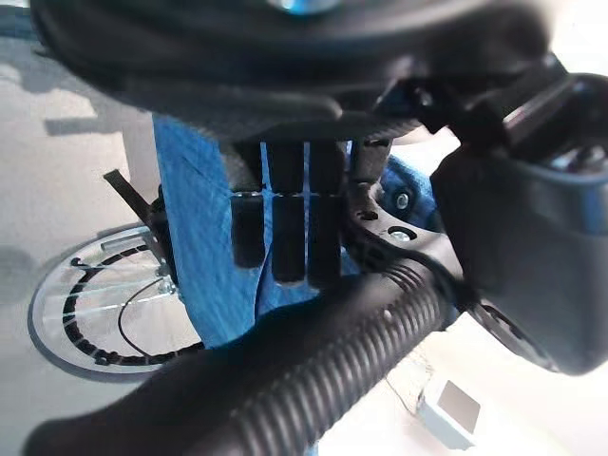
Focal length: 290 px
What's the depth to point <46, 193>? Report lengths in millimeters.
~638 mm.

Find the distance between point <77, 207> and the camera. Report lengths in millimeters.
~696 mm.

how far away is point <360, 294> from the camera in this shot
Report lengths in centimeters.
~6.8 cm.

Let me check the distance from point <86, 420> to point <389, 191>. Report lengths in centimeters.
~14.7 cm.

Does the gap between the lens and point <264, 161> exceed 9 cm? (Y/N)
Y.

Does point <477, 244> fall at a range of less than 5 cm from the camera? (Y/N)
N.

